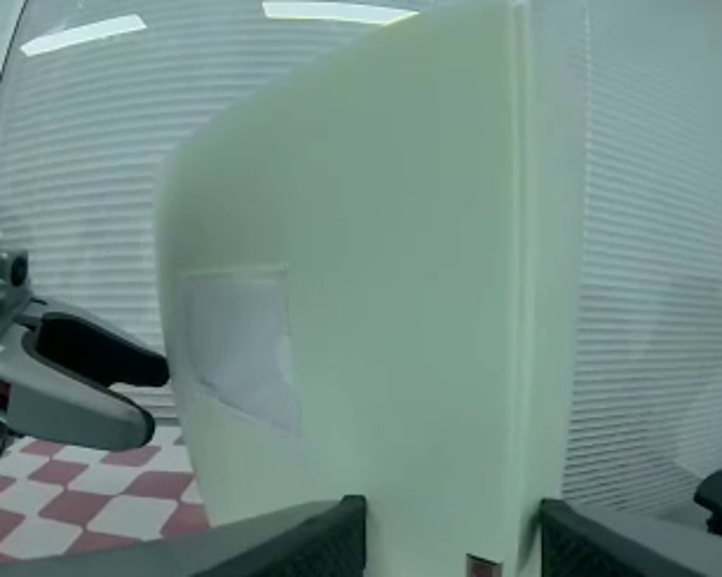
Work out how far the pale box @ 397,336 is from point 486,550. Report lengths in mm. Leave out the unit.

61

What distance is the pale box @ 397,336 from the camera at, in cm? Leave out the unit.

8.7

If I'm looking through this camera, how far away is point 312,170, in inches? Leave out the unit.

4.1

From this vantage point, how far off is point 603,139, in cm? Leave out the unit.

59.7

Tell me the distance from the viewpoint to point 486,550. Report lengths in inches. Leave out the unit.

2.9

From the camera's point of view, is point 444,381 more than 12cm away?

Nope.

